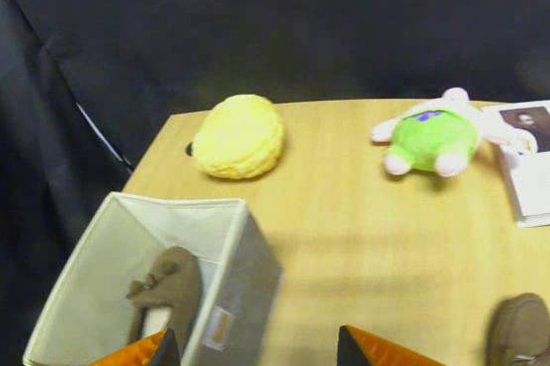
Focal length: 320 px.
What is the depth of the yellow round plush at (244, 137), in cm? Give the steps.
Actual size ≈ 14.1 cm
Opposite edges: (195, 137), (282, 137)
Size in pixels = 282 - 195 = 87 px
Depth = focal length × actual size / size in pixels = 320 × 14.1 / 87 = 51.9 cm
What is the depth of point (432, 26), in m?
0.471
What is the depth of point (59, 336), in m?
0.276
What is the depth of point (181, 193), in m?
0.584
